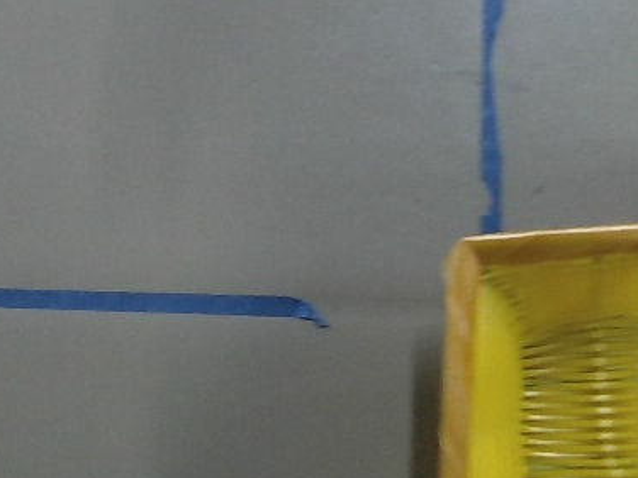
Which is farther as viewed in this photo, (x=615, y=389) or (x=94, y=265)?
(x=94, y=265)

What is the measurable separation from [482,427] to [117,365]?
18.1 cm

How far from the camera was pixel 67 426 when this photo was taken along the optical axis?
390 mm

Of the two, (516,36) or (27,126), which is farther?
(27,126)

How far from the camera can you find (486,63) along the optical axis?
0.385 m

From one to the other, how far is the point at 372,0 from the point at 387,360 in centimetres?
18.0

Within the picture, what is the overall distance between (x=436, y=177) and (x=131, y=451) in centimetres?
19.9

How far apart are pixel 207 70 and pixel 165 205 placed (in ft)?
0.244

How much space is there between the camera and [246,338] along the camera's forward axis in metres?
0.384

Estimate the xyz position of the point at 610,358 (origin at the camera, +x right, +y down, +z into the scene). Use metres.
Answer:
(0.126, 0.051, 0.352)

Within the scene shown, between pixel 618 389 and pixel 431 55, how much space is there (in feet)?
0.578

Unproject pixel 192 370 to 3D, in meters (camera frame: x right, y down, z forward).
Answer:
(-0.062, 0.064, 0.386)

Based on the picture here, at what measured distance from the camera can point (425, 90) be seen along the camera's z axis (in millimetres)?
387

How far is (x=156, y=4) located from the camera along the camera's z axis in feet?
1.344

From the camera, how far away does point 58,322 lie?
396mm

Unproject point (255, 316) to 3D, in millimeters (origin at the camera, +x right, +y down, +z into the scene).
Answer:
(-31, 38, 385)

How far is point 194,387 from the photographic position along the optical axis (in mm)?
385

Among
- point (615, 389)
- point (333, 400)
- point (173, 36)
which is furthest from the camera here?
point (173, 36)

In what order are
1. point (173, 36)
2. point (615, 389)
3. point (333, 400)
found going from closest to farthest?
point (615, 389) → point (333, 400) → point (173, 36)

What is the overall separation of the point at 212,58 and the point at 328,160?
0.271 ft

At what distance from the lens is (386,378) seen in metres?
0.374

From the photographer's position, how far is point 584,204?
37.2 centimetres

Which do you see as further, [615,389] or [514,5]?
[514,5]
